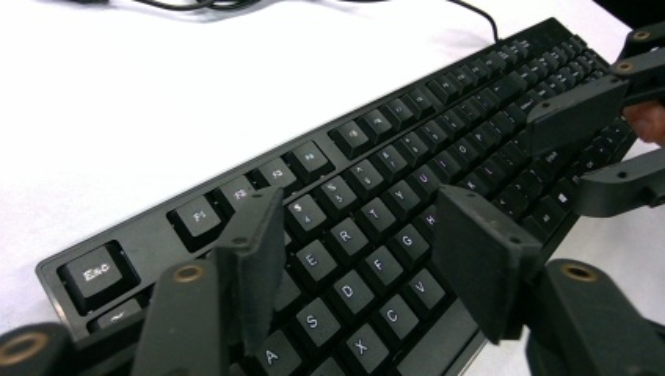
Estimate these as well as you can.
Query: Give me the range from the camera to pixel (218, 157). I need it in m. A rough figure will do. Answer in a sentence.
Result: Relative to the camera, pixel (218, 157) sits at a depth of 0.17 m.
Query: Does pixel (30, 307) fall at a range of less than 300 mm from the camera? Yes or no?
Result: yes
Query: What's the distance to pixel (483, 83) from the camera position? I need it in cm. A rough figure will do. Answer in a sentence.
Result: From the lens, pixel (483, 83) is about 24 cm away.
